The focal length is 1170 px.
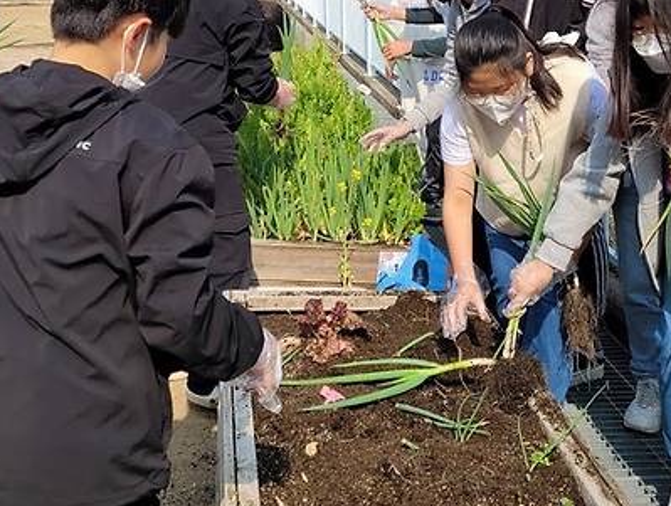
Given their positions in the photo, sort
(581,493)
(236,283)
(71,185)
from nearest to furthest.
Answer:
(71,185) < (581,493) < (236,283)

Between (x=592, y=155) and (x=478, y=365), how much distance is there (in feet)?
2.57

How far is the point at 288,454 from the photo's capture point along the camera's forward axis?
10.3 feet

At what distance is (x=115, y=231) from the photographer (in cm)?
190

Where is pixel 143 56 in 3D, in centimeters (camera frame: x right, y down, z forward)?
(-34, -35, 206)

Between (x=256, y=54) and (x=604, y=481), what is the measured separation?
2.04 meters

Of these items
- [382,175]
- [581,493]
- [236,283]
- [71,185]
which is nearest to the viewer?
[71,185]

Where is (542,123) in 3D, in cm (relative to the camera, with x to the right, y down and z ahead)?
(57, -36, 320)

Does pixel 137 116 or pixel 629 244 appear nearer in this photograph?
pixel 137 116

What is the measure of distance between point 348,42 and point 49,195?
10146 millimetres

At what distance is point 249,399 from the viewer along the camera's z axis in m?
3.33

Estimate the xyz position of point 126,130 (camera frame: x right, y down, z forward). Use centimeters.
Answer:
(-34, -20, 189)

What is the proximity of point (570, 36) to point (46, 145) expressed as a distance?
2.19 meters

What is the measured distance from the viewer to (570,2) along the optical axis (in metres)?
3.86

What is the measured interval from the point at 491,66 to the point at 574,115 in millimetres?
366

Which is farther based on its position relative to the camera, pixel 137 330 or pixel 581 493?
pixel 581 493

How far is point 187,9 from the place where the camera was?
6.97ft

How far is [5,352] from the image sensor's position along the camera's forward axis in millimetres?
1948

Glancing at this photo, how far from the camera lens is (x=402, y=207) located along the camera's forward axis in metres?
5.11

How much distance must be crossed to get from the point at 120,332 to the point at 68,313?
0.32 feet

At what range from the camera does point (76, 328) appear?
6.35 ft

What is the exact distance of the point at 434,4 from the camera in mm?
5500

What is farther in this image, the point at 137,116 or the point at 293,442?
the point at 293,442
